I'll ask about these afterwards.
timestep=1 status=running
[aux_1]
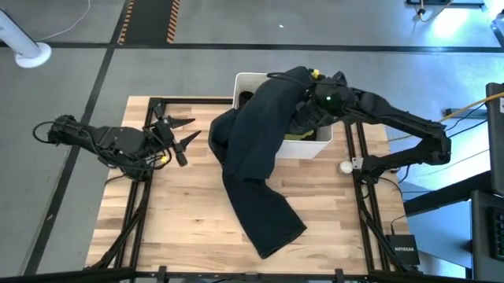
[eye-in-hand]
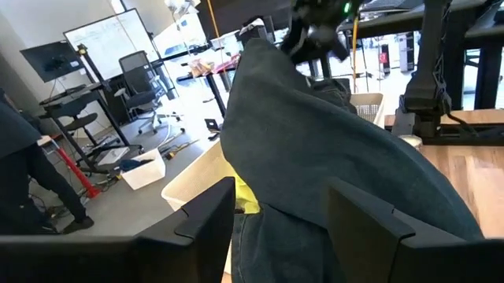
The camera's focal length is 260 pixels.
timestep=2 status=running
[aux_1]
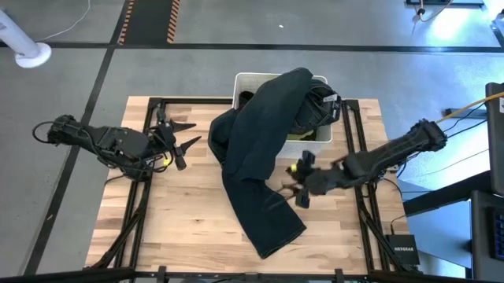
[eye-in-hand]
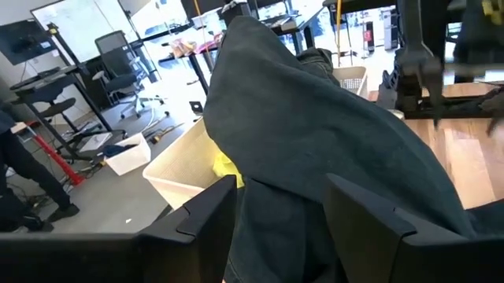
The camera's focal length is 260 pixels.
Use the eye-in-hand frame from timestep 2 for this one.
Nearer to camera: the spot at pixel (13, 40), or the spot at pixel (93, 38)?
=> the spot at pixel (13, 40)
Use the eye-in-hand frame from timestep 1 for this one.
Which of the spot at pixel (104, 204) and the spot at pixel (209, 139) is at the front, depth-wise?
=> the spot at pixel (104, 204)
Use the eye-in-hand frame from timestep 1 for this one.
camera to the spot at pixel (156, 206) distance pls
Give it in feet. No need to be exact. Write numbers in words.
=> eight feet
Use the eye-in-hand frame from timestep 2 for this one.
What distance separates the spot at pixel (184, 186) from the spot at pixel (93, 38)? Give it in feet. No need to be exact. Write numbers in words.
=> fourteen feet
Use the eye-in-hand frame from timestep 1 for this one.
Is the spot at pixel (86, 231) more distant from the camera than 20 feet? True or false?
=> false
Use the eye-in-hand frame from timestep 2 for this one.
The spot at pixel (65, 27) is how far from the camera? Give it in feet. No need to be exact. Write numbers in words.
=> eleven feet
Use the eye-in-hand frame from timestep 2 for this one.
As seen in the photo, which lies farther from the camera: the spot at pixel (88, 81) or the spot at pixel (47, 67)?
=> the spot at pixel (88, 81)
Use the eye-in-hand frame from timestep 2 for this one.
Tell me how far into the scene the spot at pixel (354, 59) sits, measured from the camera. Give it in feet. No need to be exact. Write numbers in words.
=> ten feet
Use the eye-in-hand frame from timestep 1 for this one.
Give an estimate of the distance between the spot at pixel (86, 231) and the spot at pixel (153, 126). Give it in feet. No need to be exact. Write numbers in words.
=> eight feet
